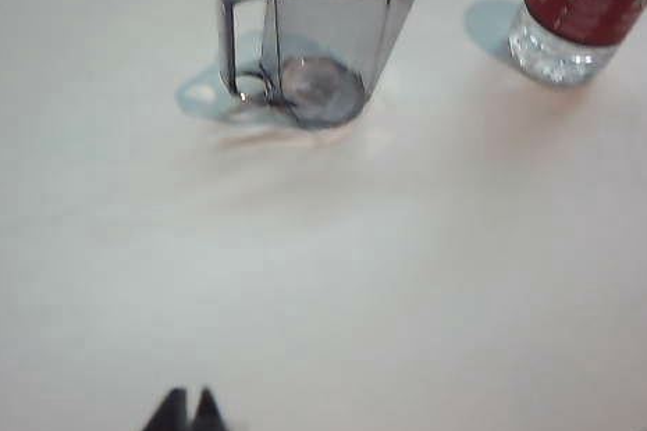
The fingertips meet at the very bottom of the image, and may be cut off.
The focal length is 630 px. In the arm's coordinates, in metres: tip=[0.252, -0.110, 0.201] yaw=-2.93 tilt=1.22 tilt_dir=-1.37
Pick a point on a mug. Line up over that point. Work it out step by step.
Mug: at (331, 9)
Where the gripper would land: below the image
Offset right in the image ≈ 0.048 m
Offset up in the image ≈ 0.223 m
Image right, in the arm's axes = (cos(yaw), sin(yaw)) = (cos(-2.93), sin(-2.93)) = (-0.978, -0.210)
Image up, in the arm's axes = (-sin(yaw), cos(yaw)) = (0.210, -0.978)
Move = offset right * image right + offset up * image up = 0.048 * (-0.978, -0.210) + 0.223 * (0.210, -0.978) = (0.000, -0.228) m
New position = tip + move = (0.252, -0.110) + (0.000, -0.228) = (0.252, -0.338) m
Distance to move = sqrt(0.000^2 + (-0.228)^2) = 0.228 m
Lined up already (within 0.02 m)? 0.228 >= 0.02, so no
